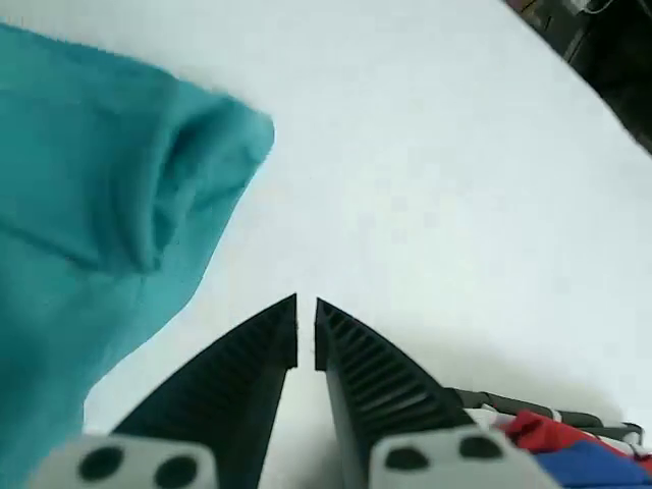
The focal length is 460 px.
The spot at pixel 603,312 lies at roughly 27.3 cm from the camera.
In this image, the depth of the spot at pixel 245,333 is roughly 11.6 cm.
Measured from the camera, the spot at pixel 549,400 is 24.7 cm away.
From the viewpoint of this photo, the spot at pixel 213,402 is 9.0 cm away.
A string stretched from the spot at pixel 549,400 to the spot at pixel 374,228 would measure 13.4 cm.
Between the spot at pixel 436,403 and the spot at pixel 374,228, the one lying at greater depth is the spot at pixel 374,228.
Measured from the camera, the spot at pixel 502,333 is 24.3 cm away.
The real-world distance between the spot at pixel 603,312 and the spot at pixel 245,333 is approximately 24.0 cm.
